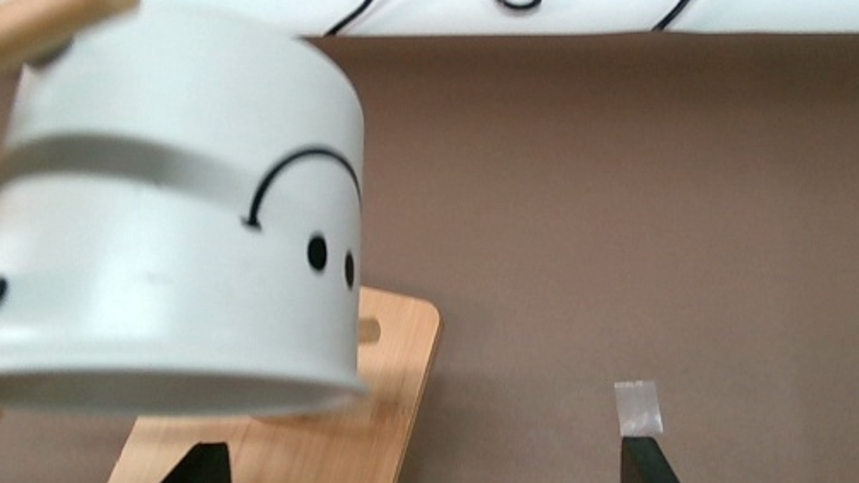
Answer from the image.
how far left right up down to get on the white smiley cup
A: 4.9 centimeters right; 5.9 centimeters down
B: 4.9 centimeters right; 5.9 centimeters up
C: 4.9 centimeters left; 5.9 centimeters up
D: 4.9 centimeters left; 5.9 centimeters down
-> C
Give me the depth of the white smiley cup.
A: 49.4 centimeters
B: 13.0 centimeters
C: 25.3 centimeters
-> B
